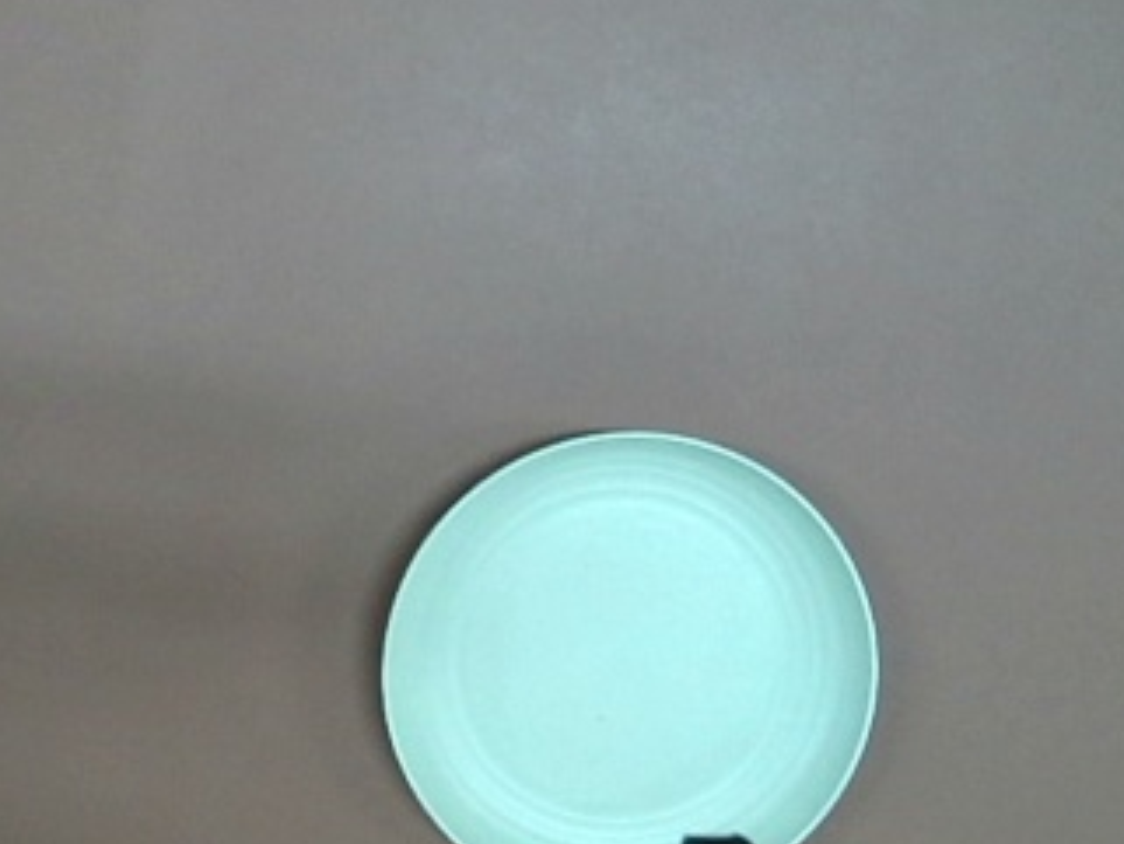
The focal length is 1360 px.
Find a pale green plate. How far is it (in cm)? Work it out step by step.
Location: (632, 639)
Edges: (400, 763), (855, 572)
Apparent span = sqrt((855 - 400)^2 + (763 - 572)^2) = 493 px
Physical span ≈ 22.5 cm
Distance = focal length * physical span / apparent span = 1360 * 22.5 / 493 = 62.1 cm
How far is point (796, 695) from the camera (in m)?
0.627
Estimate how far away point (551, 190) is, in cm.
61.8
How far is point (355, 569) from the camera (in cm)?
63.7
